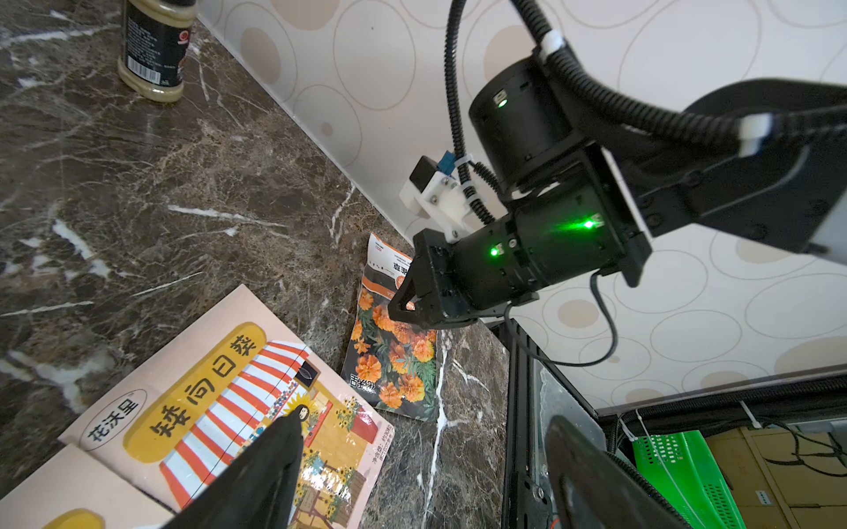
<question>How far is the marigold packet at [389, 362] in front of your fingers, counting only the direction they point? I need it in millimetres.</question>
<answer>roughly 158 mm</answer>
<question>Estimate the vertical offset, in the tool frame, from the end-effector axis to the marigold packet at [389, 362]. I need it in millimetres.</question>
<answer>down 125 mm</answer>
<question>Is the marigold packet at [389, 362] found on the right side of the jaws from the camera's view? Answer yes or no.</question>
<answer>no</answer>
